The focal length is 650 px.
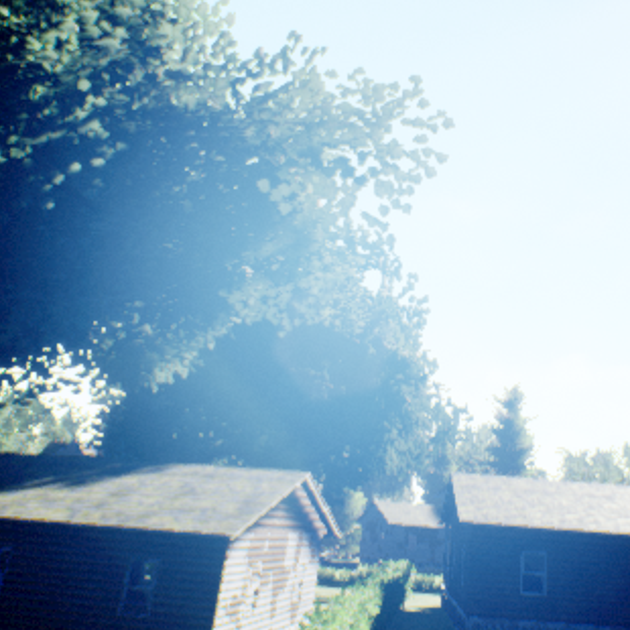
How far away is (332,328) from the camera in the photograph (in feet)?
134

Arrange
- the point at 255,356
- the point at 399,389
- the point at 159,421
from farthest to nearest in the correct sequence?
the point at 159,421
the point at 399,389
the point at 255,356

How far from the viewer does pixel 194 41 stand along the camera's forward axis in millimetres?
16709

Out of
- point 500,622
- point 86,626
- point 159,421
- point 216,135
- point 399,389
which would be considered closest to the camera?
point 216,135

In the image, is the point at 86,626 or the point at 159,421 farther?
the point at 159,421

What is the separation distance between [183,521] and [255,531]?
9.65 ft

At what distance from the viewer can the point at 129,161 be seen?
21707 mm

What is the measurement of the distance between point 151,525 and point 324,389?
2846cm

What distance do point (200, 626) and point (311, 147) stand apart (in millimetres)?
14519

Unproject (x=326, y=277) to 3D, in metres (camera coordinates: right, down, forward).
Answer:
(0.46, -1.15, 18.87)

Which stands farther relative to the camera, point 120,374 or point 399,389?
point 399,389

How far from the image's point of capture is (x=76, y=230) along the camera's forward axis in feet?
71.9

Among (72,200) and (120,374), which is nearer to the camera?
(72,200)

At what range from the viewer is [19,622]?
75.7ft

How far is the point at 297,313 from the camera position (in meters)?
37.4

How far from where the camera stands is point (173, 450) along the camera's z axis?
44673 mm

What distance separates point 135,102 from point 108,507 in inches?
505

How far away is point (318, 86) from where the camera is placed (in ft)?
55.8

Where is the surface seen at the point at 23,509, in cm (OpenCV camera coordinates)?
(-877, 590, 2346)

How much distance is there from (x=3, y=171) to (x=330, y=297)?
9.16m

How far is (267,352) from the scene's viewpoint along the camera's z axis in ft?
127

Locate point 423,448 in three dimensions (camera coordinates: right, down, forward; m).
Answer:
(8.46, 9.73, 49.02)

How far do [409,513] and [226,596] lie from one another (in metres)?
55.5
